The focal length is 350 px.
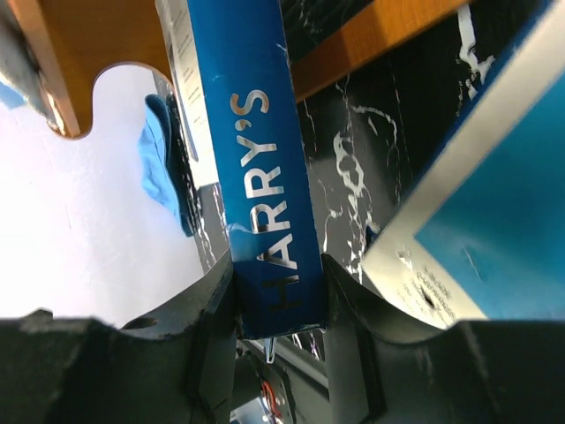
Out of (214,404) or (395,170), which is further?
(395,170)

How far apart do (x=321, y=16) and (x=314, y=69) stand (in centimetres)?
4.2

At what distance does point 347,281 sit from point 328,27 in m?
0.172

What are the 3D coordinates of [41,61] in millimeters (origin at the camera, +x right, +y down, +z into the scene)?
(-136, -86, 190)

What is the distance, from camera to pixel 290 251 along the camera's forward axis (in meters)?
0.118

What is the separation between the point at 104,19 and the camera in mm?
363

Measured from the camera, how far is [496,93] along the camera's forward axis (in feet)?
0.294

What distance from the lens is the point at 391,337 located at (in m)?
0.061

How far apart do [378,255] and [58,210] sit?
0.690 metres

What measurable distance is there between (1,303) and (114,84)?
1.521 feet

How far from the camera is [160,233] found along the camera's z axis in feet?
2.429

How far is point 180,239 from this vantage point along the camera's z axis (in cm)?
76.0

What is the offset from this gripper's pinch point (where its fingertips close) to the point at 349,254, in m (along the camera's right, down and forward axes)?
(0.048, 0.009, 0.104)

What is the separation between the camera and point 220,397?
89mm

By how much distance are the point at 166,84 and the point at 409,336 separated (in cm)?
64.8

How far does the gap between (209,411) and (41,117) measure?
29.56 inches

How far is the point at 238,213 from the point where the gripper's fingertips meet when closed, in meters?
0.042

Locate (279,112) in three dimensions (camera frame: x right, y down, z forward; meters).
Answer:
(-0.002, -0.035, 0.117)

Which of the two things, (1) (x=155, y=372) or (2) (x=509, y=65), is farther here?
(2) (x=509, y=65)

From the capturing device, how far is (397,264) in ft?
0.503

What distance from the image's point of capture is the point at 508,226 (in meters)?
0.104

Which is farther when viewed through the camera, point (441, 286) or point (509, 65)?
point (441, 286)

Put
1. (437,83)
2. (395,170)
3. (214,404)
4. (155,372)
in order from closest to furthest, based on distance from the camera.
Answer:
(155,372) < (214,404) < (437,83) < (395,170)

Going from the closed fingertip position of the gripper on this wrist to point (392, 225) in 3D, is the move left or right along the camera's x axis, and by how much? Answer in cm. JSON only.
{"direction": "right", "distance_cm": 4.7}

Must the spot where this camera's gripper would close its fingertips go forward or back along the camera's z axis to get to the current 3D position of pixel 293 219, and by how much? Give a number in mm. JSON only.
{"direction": "back", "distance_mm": 31}

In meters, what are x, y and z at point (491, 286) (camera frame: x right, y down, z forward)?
(0.071, 0.024, 0.118)

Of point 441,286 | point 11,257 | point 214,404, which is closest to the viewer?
point 214,404
